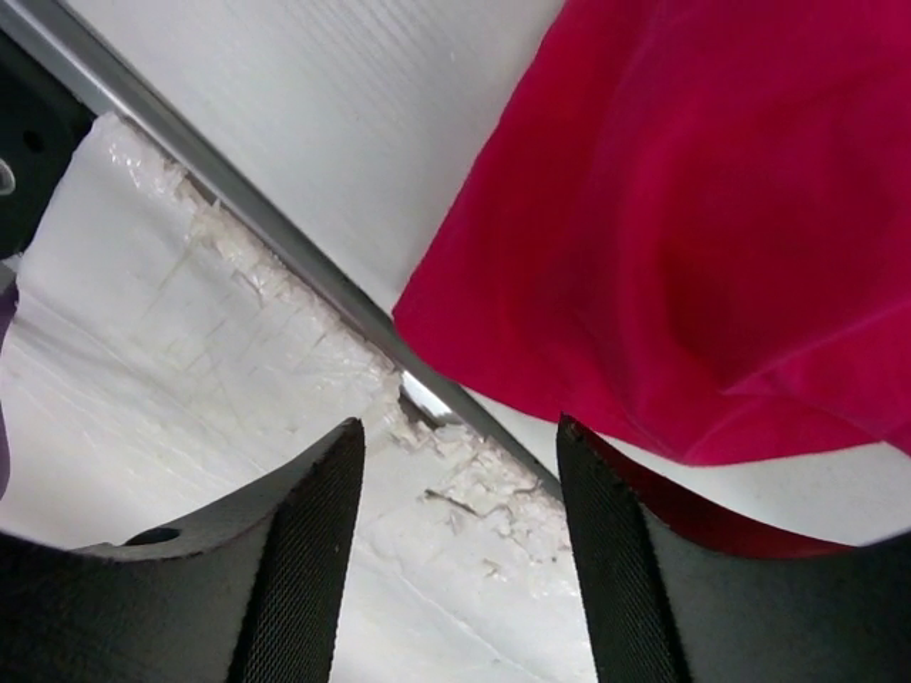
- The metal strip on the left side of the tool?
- yes
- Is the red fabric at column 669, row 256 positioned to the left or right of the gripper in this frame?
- right
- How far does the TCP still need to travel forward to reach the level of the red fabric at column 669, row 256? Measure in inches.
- 1.1 in
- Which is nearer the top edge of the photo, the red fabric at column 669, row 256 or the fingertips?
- the red fabric at column 669, row 256
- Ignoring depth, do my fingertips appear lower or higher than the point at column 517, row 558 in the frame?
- higher
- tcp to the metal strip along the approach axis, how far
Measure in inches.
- 3.5 in
